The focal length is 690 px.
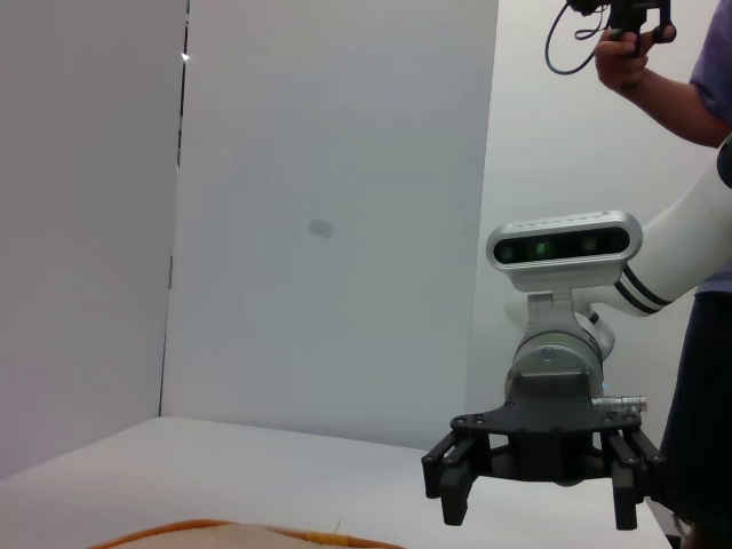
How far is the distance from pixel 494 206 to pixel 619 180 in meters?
0.29

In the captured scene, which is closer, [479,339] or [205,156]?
[205,156]

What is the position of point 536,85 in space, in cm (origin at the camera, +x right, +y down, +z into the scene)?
(41.9, -45.2, 164.4)

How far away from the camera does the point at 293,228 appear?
91.9 centimetres

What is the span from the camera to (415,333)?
2.952ft

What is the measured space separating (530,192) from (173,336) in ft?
3.29

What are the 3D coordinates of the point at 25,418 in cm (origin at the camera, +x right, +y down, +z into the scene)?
(-33.4, 14.1, 70.7)

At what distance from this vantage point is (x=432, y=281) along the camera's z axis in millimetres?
892

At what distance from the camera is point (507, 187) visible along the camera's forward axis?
1.67 metres

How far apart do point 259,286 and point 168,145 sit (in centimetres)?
21.5

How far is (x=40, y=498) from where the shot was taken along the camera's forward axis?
0.65m

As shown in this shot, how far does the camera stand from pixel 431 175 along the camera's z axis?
88.9 cm

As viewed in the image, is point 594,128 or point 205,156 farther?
point 594,128

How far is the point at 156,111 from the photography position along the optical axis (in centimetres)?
86.5

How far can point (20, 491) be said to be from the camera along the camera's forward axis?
2.163ft

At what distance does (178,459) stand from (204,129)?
42.7cm

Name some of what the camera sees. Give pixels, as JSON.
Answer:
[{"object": "bag", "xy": [252, 535]}, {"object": "person", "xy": [685, 90]}]
